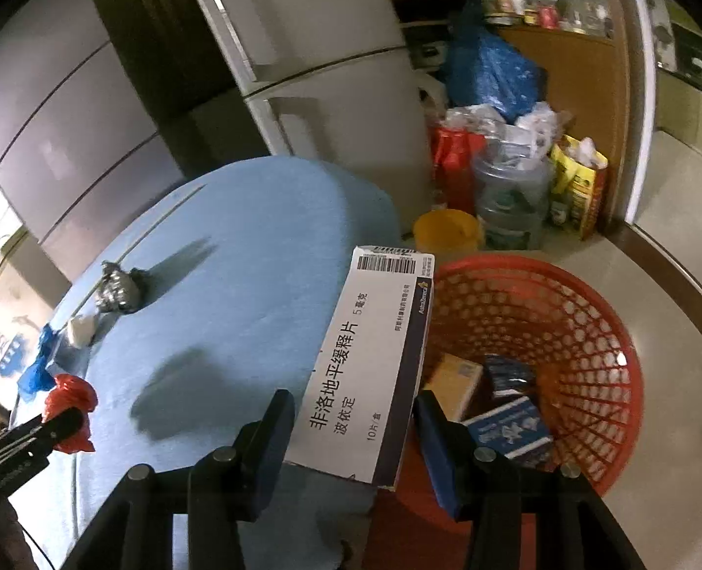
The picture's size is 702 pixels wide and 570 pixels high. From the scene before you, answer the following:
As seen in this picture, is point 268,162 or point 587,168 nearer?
point 268,162

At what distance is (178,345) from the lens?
24.1cm

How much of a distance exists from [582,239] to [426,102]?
78.7 centimetres

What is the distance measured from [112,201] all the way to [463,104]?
129.0 centimetres

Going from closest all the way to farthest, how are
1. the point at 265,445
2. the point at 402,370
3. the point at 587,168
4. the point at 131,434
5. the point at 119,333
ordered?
the point at 265,445 → the point at 402,370 → the point at 131,434 → the point at 119,333 → the point at 587,168

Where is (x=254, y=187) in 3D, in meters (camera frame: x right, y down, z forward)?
(-0.150, -0.155, 0.437)

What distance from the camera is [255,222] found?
348mm

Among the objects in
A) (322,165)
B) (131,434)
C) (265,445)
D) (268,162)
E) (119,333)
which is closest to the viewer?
(265,445)

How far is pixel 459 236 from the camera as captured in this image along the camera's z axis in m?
0.877

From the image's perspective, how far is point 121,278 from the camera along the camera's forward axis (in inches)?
11.23

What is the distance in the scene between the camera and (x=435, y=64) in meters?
1.023

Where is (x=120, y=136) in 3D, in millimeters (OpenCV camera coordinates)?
(-600, -415, 550)

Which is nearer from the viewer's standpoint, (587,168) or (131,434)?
(131,434)

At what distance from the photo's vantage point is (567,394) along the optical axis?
23.5 centimetres

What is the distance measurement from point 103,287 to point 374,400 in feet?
1.305

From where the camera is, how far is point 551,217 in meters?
0.950

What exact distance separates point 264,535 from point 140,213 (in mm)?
890

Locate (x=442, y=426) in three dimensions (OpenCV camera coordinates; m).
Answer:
(0.030, 0.045, 0.086)

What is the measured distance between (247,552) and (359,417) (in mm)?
123

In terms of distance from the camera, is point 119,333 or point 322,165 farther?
point 322,165

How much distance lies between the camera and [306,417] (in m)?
0.108

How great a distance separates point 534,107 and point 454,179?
1.597 ft

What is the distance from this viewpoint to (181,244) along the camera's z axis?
0.391 meters
